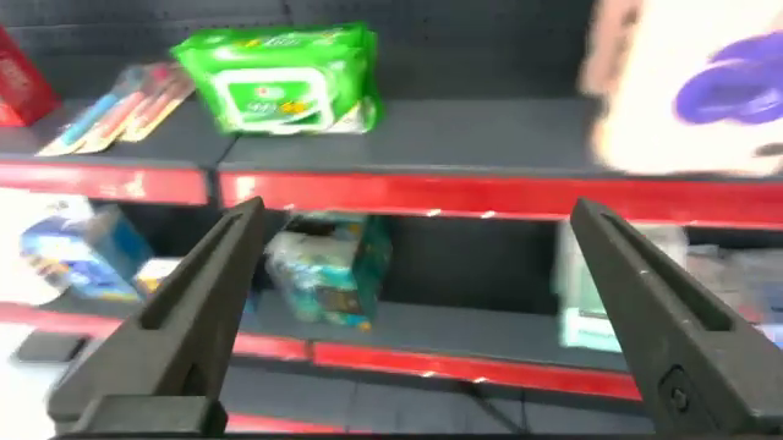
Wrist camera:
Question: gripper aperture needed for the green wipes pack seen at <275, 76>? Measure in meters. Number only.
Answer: 0.108

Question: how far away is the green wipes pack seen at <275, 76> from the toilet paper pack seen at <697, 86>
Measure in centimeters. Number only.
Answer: 35.9

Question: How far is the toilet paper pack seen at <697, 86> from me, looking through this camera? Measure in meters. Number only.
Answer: 0.297

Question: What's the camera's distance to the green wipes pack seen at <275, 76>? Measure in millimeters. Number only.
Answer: 396

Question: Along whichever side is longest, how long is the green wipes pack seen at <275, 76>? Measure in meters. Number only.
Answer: 0.185

